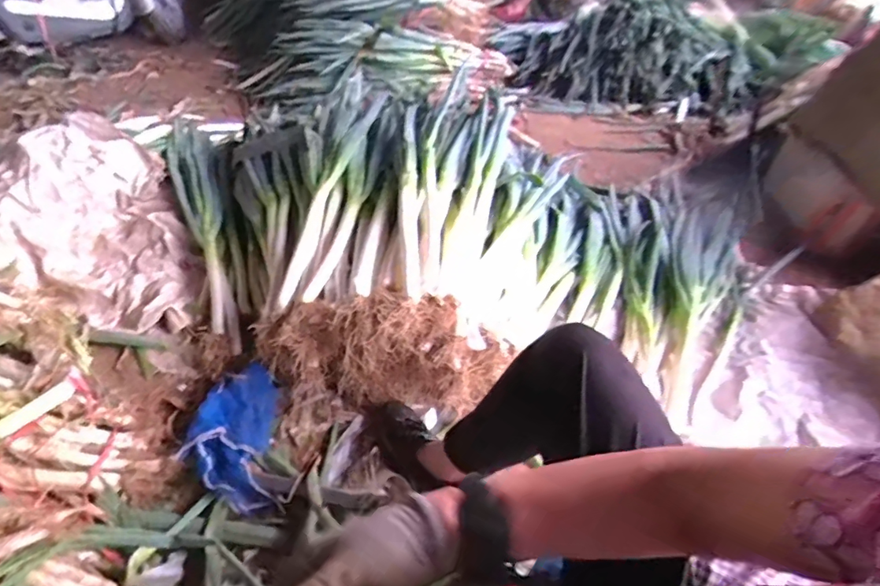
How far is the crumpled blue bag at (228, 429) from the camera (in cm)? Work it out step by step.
Edge pixels: (253, 361), (247, 515)
Real size ≈ 28.0 cm
Apparent size = √((253 − 247)² + (515 − 361)²) = 154 px
Focal length ≈ 490 px
Depth = focal length × real size ÷ apparent size = 490 × 28.0 ÷ 154 = 89.1 cm
